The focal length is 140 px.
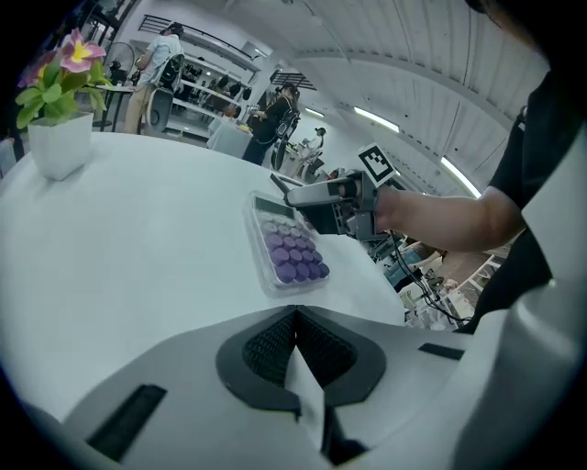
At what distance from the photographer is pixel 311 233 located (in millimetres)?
286

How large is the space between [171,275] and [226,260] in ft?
0.18

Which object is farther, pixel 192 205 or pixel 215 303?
pixel 192 205

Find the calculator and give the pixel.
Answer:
(288,253)

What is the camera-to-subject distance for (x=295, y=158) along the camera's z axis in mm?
2958

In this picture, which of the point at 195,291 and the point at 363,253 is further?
the point at 363,253

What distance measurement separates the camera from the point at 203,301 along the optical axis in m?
0.10

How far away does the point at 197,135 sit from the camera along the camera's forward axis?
7.578 feet

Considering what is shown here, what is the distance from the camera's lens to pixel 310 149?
2.72 meters

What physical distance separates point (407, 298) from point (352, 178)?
2.53m

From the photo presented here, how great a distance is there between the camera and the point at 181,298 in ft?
0.29

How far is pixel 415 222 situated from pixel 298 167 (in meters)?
3.28

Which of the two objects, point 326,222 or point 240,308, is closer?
point 240,308

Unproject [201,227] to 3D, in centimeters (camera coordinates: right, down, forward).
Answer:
(-10.5, -1.0, 14.0)

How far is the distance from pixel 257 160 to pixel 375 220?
2.03 metres

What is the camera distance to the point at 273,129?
58.83 inches

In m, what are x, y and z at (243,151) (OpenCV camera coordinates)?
(-0.781, -1.316, 1.892)

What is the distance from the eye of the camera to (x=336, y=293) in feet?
0.67
